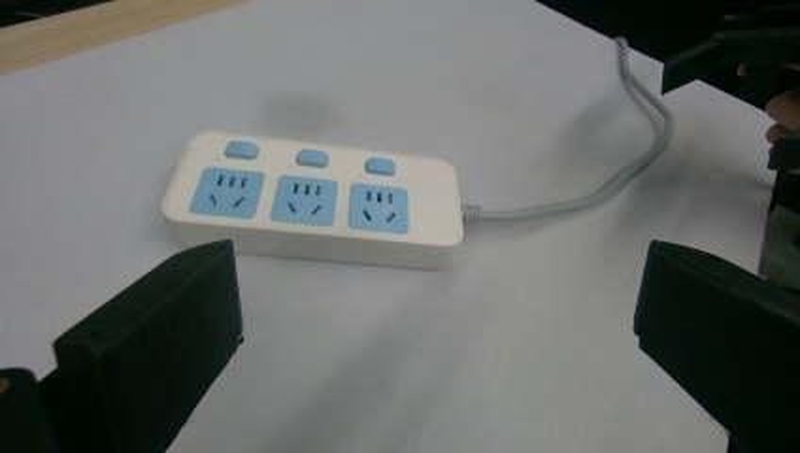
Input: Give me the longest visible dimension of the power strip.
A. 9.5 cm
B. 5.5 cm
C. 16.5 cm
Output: C
